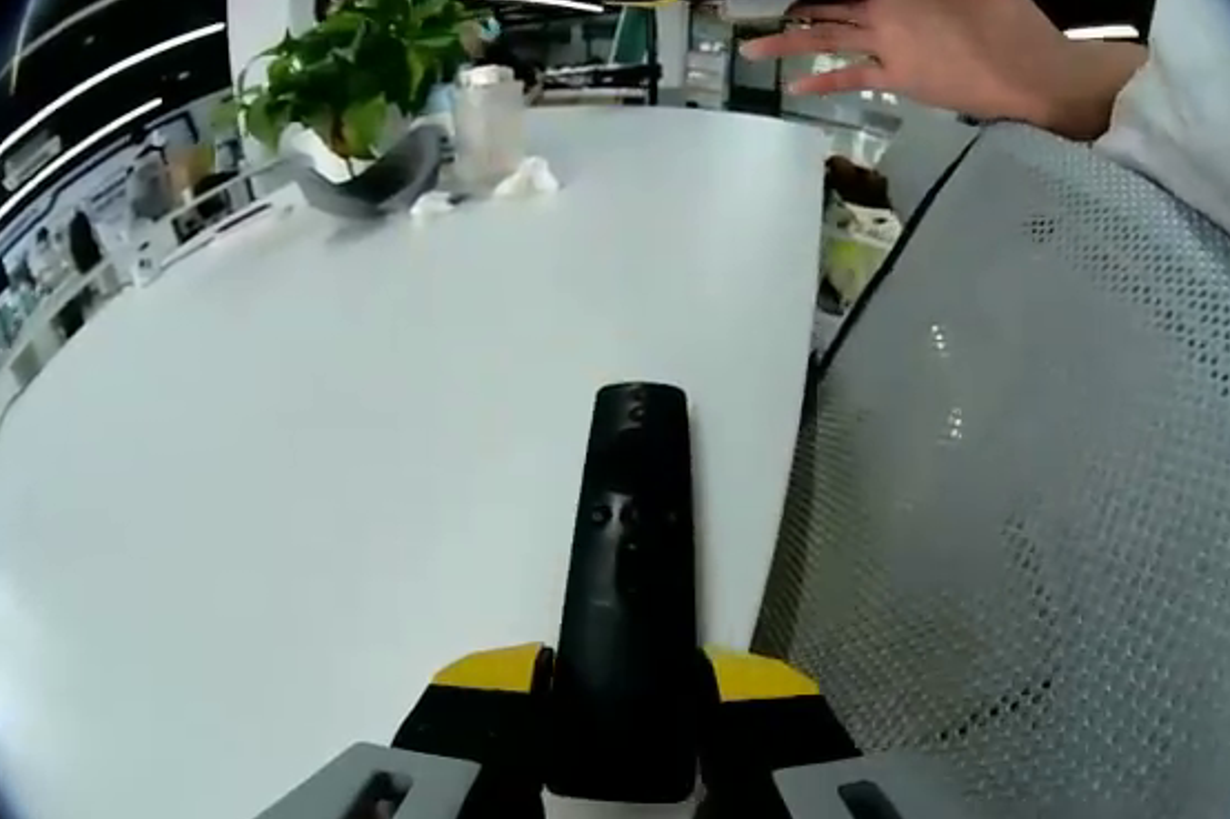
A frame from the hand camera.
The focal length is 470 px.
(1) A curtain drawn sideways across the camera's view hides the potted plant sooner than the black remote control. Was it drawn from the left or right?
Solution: left
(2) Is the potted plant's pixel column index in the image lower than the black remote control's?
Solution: yes
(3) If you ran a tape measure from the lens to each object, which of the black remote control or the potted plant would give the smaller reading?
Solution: the black remote control
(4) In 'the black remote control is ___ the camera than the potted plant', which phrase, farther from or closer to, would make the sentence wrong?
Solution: farther from
